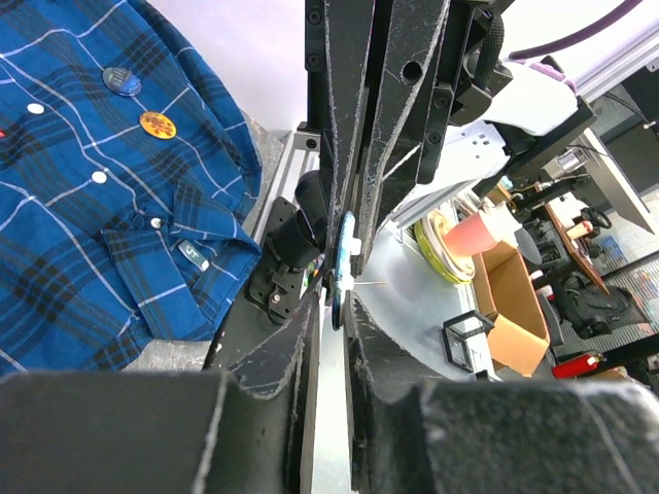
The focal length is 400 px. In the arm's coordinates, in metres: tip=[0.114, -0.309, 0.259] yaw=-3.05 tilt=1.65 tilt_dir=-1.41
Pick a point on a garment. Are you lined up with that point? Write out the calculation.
Garment: pixel (127, 251)
Where the gripper would land if lowered straight down: (98, 465)
Gap right in the image ≈ -0.048 m, ignoring height (the point only appears right of the landing spot because of the viewpoint)
Gap up in the image ≈ 0.162 m
Image right, in the arm's axes = (cos(yaw), sin(yaw)) = (cos(-3.05), sin(-3.05)) = (-0.996, -0.091)
Image up, in the arm's axes = (-sin(yaw), cos(yaw)) = (0.091, -0.996)
Move = gap right × image right + gap up × image up = -0.048 × (-0.996, -0.091) + 0.162 × (0.091, -0.996) = (0.063, -0.157) m
Target = tip + move = (0.114, -0.309) + (0.063, -0.157) = (0.177, -0.466) m
Distance to move = √(0.063² + (-0.157)²) = 0.169 m
Lined up (within 0.02 m)? 0.169 ≥ 0.02, so no
